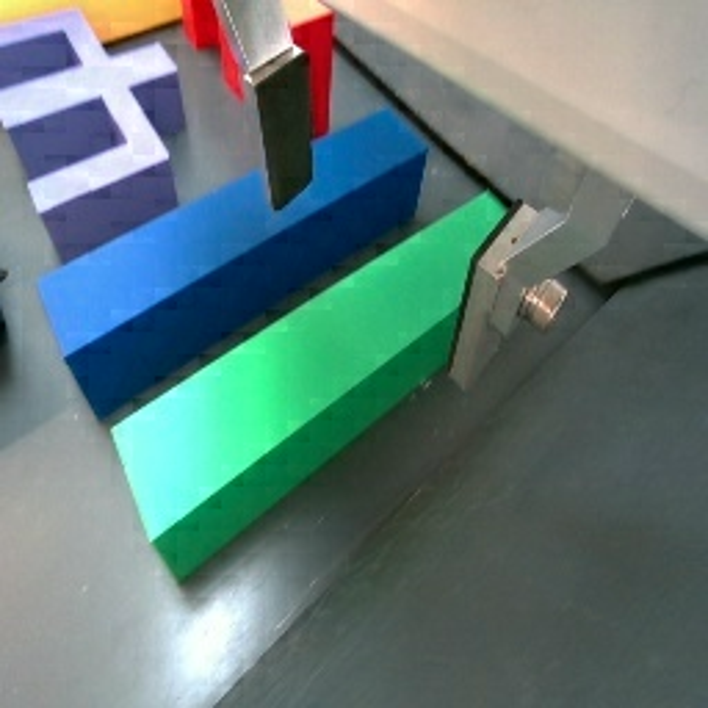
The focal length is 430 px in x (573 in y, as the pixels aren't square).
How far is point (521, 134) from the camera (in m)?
0.277
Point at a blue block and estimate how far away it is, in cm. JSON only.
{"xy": [136, 308], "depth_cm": 17.8}
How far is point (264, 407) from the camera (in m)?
0.162
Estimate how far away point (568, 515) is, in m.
0.137
